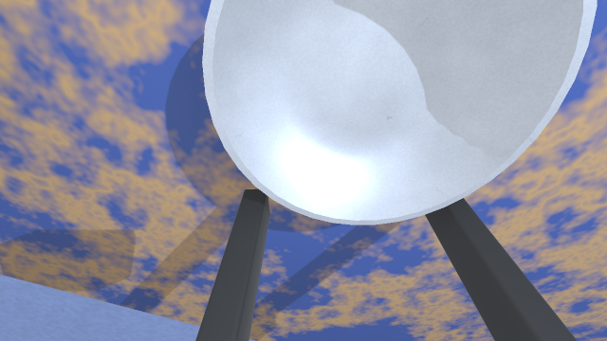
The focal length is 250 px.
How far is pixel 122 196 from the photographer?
0.474 feet

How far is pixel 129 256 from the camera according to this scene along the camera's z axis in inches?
6.98

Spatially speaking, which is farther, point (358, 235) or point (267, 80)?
point (358, 235)

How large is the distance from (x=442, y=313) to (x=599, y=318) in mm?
141

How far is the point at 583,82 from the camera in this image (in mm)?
104

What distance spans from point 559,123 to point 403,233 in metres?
0.09

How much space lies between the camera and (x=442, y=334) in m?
0.24

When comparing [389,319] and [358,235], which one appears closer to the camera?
[358,235]

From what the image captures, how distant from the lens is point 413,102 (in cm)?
10.6

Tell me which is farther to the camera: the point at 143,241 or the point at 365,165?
the point at 143,241

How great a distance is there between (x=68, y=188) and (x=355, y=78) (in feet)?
0.55

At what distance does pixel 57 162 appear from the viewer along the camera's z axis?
13.1cm

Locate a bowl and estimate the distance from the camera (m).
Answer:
(385,96), 0.105 m

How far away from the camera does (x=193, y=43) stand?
9.8cm

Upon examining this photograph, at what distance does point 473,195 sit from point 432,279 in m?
0.08

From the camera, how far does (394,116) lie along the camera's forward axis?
0.11 metres

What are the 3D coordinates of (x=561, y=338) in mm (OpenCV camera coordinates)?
(70, 45, 67)

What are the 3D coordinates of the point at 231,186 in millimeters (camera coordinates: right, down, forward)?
(-40, 9, 139)
